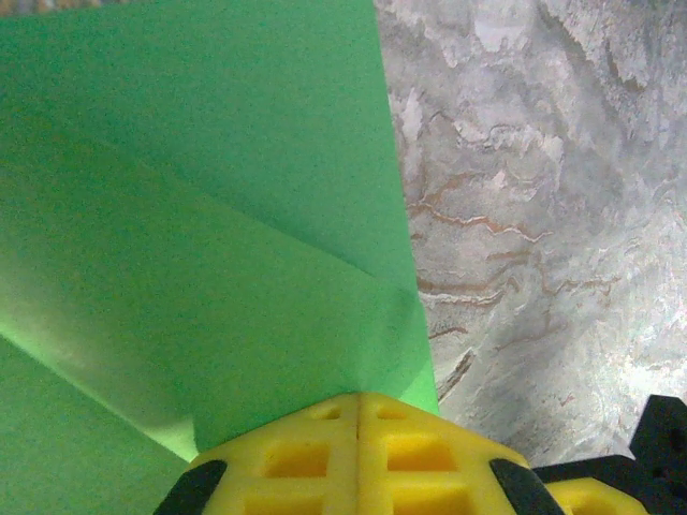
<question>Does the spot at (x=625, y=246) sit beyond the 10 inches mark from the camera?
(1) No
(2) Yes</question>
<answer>1</answer>
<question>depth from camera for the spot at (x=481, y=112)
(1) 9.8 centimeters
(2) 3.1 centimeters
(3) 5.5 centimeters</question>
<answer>1</answer>
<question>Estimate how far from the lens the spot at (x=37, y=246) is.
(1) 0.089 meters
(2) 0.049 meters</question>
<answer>2</answer>
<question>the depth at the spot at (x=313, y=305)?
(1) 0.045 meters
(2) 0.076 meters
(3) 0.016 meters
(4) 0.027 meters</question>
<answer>2</answer>
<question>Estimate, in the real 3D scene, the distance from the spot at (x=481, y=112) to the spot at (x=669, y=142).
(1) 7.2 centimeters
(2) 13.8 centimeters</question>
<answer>2</answer>
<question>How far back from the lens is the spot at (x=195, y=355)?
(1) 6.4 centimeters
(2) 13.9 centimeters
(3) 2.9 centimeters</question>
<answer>1</answer>
